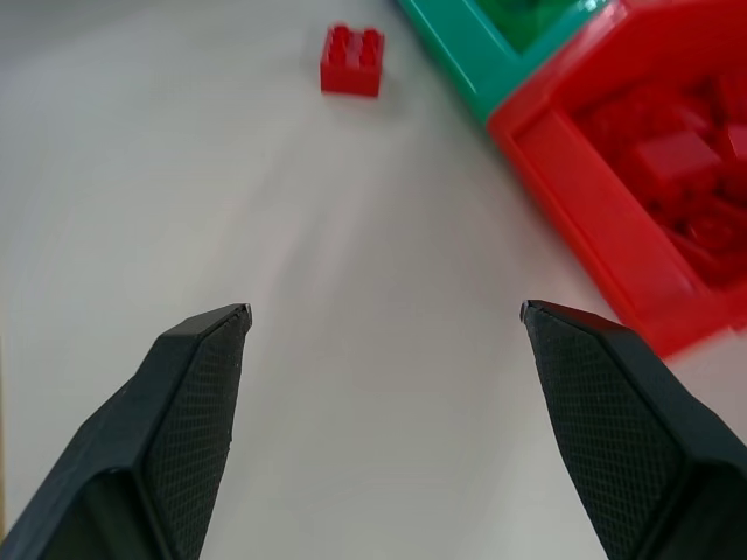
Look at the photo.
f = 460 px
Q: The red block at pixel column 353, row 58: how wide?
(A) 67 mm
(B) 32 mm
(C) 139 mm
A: B
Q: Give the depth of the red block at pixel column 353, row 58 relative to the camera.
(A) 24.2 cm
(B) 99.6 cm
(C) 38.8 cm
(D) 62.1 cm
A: A
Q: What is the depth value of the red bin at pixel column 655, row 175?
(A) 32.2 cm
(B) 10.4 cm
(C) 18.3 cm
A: C
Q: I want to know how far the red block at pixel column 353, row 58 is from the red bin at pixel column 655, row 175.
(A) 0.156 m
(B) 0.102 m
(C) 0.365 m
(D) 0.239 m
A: A
